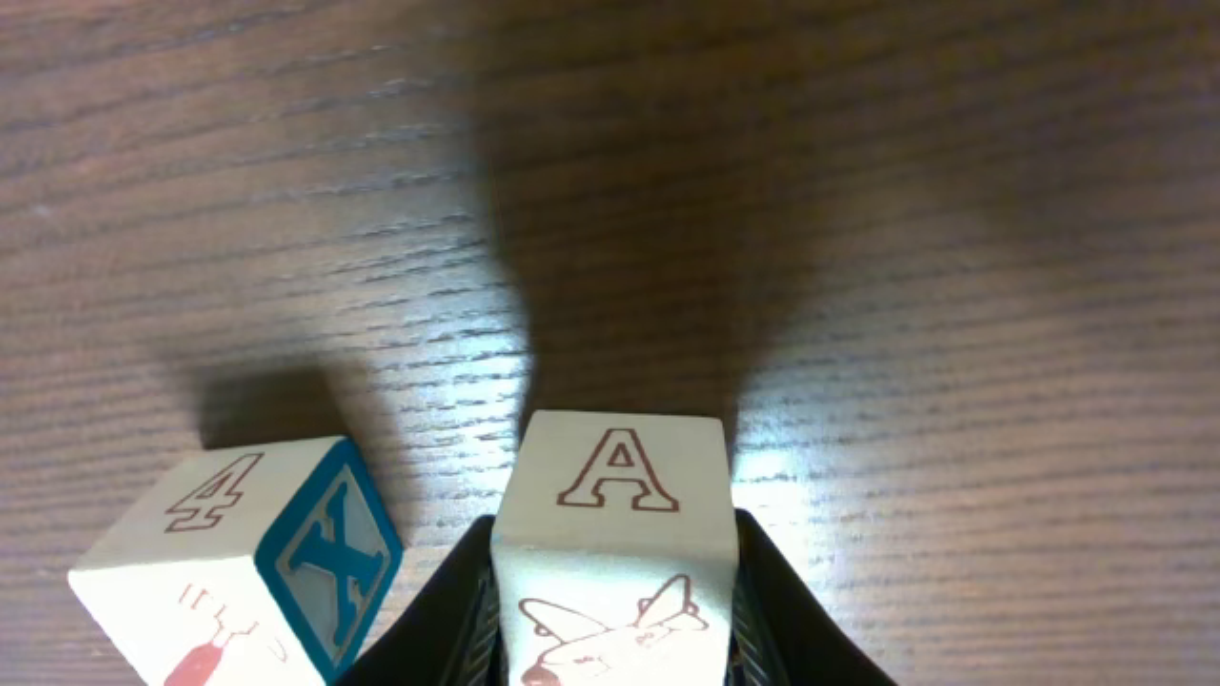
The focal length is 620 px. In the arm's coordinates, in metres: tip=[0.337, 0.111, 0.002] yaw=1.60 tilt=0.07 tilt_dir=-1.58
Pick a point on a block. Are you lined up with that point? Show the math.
Block: pixel (614, 479)
Where the gripper would land: (603, 567)
Error right in the image ~ 0.002 m
Error up in the image ~ 0.019 m
Image right, in the arm's axes = (cos(yaw), sin(yaw)) = (cos(1.60), sin(1.60)) = (-0.029, 1.000)
Image up, in the arm's axes = (-sin(yaw), cos(yaw)) = (-1.000, -0.029)
Move = error right * image right + error up * image up = 0.002 * (-0.029, 1.000) + 0.019 * (-1.000, -0.029) = (-0.019, 0.001) m
Goal = tip + move = (0.337, 0.111) + (-0.019, 0.001) = (0.318, 0.112) m
Length of the move = sqrt((-0.019)**2 + 0.001**2) = 0.019 m
Lined up (within 0.02 m)? 0.019 < 0.02, so yes
